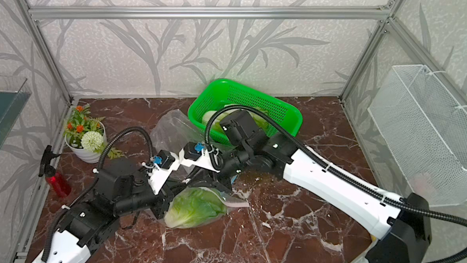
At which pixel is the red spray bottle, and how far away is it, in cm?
(61, 187), 91.6 cm
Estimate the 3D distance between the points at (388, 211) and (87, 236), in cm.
48.7
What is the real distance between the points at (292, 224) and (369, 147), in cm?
48.4
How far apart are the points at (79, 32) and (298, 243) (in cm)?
99.9
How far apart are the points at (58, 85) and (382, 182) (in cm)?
126.4
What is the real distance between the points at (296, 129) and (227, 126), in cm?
48.6
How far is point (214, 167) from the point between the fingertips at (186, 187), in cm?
12.7
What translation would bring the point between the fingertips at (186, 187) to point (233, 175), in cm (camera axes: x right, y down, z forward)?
10.6, -4.1, -6.4
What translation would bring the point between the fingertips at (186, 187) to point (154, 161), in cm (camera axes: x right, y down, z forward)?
-6.4, -7.8, -11.2
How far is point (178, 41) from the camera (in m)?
1.066
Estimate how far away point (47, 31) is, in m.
1.023
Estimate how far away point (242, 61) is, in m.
1.142
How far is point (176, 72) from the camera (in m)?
1.179
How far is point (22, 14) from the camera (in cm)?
93.4
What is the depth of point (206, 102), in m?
1.145
